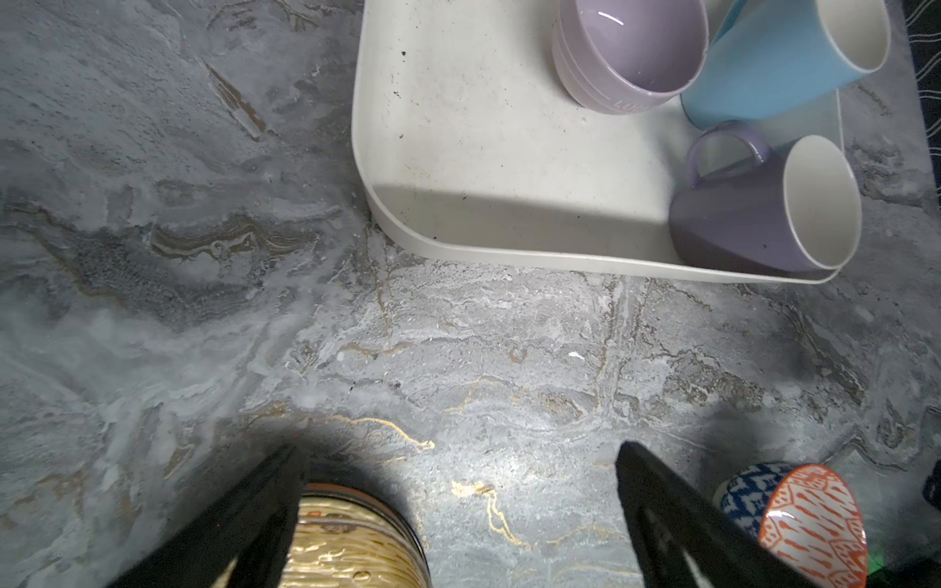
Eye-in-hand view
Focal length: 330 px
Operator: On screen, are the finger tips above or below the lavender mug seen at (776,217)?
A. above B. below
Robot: B
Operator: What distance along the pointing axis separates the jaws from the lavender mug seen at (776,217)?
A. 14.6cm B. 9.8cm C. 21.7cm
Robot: A
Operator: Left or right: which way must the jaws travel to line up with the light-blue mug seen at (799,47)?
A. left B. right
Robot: B
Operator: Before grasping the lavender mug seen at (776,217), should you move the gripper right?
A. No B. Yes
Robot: B
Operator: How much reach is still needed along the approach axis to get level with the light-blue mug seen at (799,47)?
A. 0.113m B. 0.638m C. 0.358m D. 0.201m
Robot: D
